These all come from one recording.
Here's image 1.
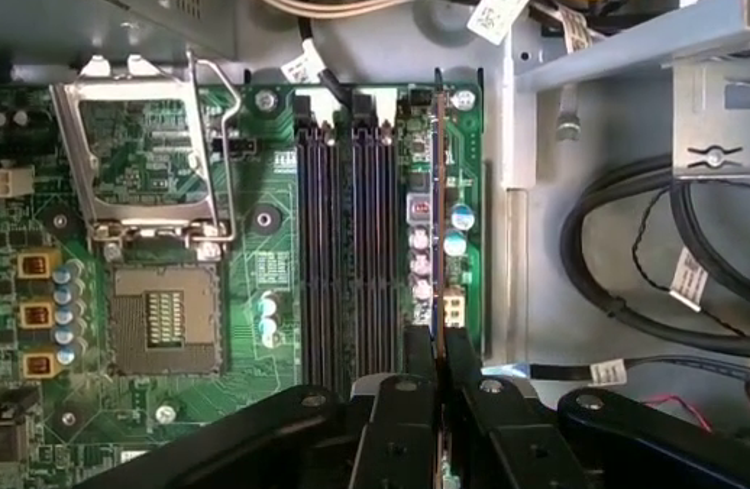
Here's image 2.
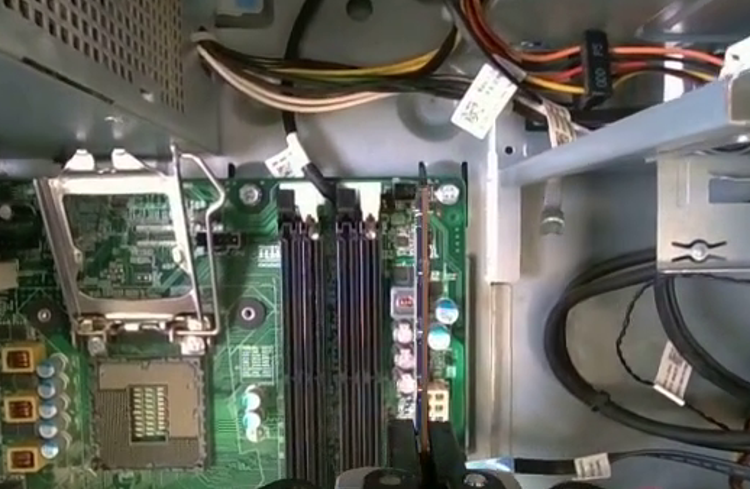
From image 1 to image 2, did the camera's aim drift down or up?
Up
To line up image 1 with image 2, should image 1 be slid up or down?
Down
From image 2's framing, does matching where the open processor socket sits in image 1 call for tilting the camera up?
No
